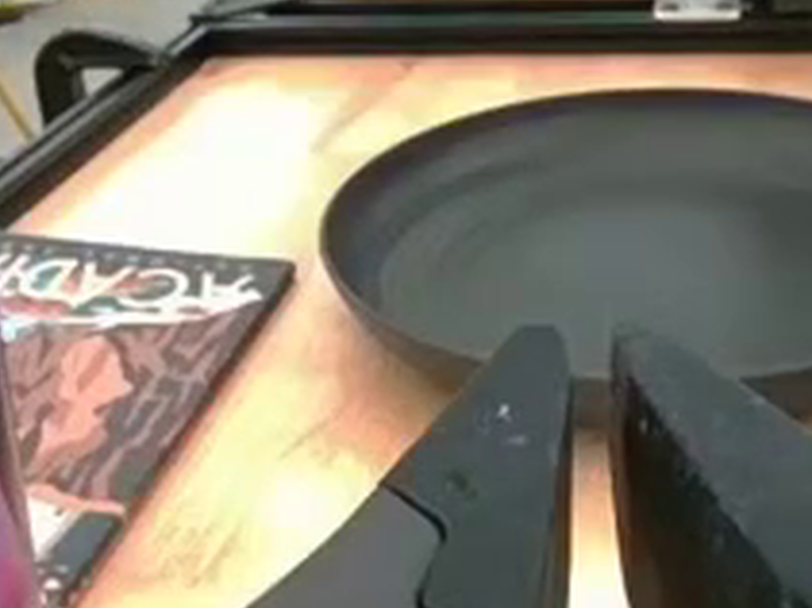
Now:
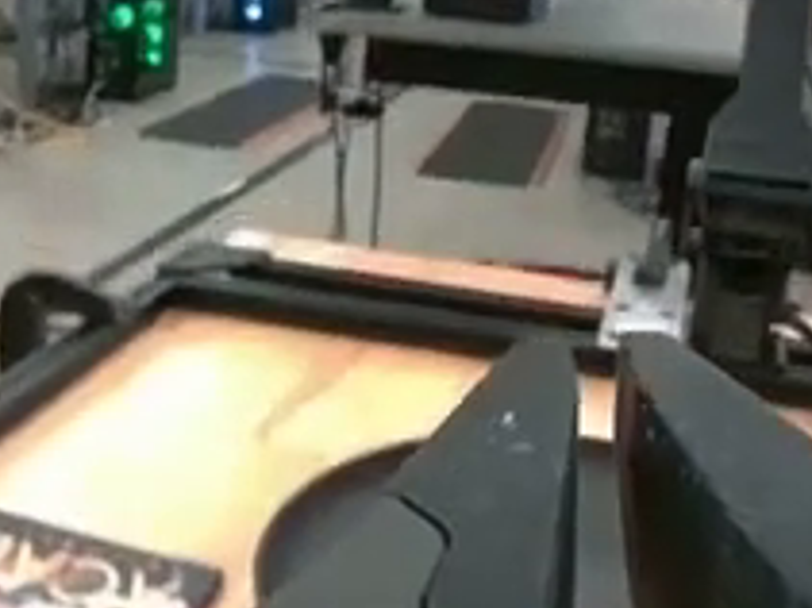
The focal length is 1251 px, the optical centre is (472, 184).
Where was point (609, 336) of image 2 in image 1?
[665, 9]
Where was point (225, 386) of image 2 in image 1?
[274, 115]
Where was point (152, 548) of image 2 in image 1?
[217, 252]
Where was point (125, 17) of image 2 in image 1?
out of view
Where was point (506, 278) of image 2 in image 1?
out of view
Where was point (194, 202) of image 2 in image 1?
hidden
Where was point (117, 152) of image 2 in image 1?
out of view
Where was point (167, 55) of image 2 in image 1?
out of view
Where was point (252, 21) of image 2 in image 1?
out of view
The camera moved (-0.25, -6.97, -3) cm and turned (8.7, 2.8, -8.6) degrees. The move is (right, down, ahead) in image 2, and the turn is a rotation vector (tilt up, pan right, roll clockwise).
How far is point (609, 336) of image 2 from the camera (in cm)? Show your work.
In image 1: (665, 9)
Lens distortion: small
Corrected for the turn = (665, 9) rotated by (-8.7, -2.8, 8.6) degrees = (611, 226)
Disparity in y = 226 - 336 = -110 px
Pixels from centre = 226 - 184 = 42 px
Depth = (focal length * move down - pixels from centre * move ahead) / disparity = (1251 * (-6.97) - 42 * (-3)) / (-110) = (-8719.47 - (-126)) / (-110) = -8593.47 / (-110) = 78.1 cm
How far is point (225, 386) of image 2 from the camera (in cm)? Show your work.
In image 1: (274, 115)
Lens distortion: small
Corrected for the turn = (274, 115) rotated by (-8.7, -2.8, 8.6) degrees = (209, 271)
Disparity in y = 271 - 386 = -115 px
Pixels from centre = 271 - 184 = 87 px
Depth = (focal length * move down - pixels from centre * move ahead) / disparity = (1251 * (-6.97) - 87 * (-3)) / (-115) = (-8719.47 - (-261)) / (-115) = -8458.47 / (-115) = 73.6 cm
